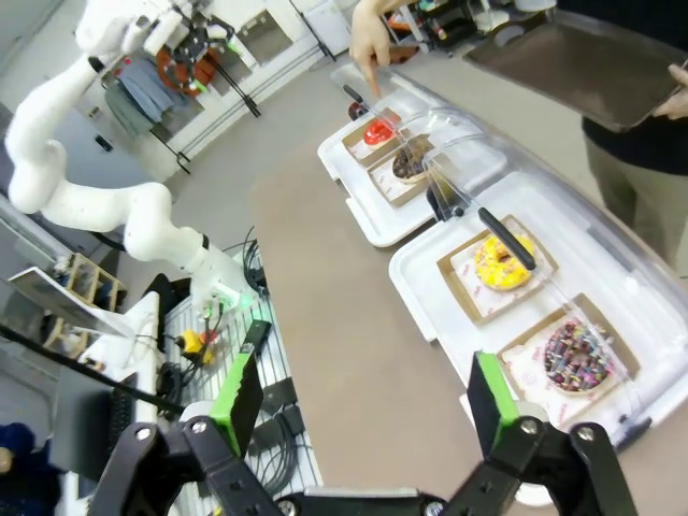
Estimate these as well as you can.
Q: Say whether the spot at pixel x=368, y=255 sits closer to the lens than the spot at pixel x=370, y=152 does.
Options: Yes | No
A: Yes
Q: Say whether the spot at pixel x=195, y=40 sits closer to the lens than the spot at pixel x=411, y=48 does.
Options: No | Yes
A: Yes
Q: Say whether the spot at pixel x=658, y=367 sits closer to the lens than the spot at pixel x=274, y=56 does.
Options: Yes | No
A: Yes
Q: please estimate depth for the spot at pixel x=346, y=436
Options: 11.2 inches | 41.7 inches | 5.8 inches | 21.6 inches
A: 21.6 inches
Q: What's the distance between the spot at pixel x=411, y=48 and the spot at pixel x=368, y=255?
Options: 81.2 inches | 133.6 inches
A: 133.6 inches
